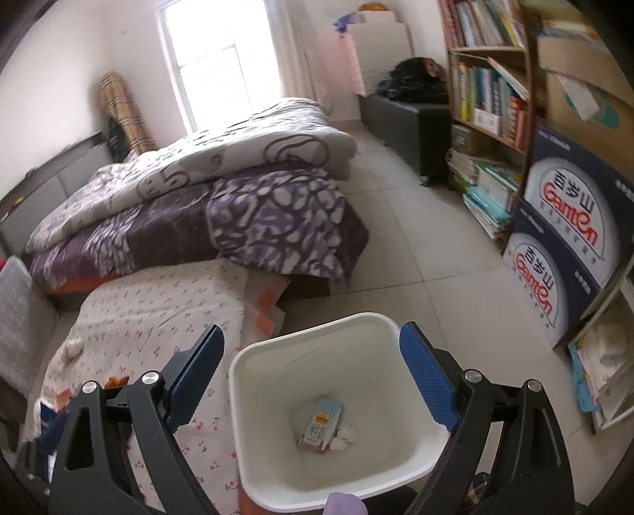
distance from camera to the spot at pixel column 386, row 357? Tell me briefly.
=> Looks like 32.4 cm.
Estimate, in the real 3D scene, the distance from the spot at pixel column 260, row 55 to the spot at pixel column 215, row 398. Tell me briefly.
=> Around 260.5 cm, point to point.
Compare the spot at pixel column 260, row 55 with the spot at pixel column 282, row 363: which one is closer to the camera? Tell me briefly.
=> Pretty sure it's the spot at pixel column 282, row 363.
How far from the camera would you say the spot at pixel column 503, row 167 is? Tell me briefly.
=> Looks like 64.6 cm.
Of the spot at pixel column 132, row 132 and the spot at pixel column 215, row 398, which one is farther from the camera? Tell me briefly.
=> The spot at pixel column 132, row 132 is more distant.
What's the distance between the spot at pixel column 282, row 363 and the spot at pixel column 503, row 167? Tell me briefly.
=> I get 95.6 cm.
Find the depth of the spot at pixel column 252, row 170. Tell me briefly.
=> 53.6 cm from the camera.
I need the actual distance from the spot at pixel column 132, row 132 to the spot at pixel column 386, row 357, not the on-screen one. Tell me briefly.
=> Close to 283.1 cm.
